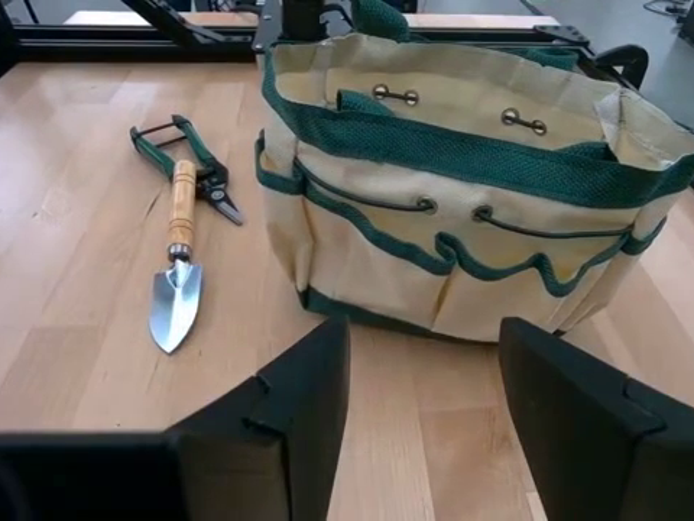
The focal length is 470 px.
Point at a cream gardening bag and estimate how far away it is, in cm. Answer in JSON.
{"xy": [473, 174], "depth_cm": 19.2}
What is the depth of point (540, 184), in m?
0.187
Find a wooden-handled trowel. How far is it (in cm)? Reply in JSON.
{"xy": [178, 282], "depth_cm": 31.2}
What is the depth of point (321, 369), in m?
0.078
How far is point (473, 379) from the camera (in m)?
0.277
